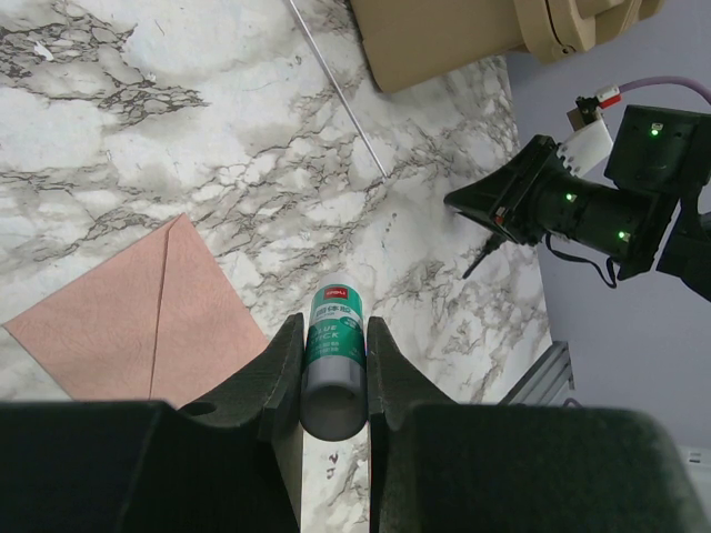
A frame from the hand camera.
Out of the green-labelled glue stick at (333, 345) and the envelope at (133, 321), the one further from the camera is the envelope.
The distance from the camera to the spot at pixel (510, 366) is 61.4 centimeters.
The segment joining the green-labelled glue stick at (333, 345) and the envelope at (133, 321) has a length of 18.0 centimeters.
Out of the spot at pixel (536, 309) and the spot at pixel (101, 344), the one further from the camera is the spot at pixel (536, 309).
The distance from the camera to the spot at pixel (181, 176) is 27.6 centimeters.
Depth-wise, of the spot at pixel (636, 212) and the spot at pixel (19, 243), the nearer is the spot at pixel (19, 243).
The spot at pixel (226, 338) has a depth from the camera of 28.9 centimeters.
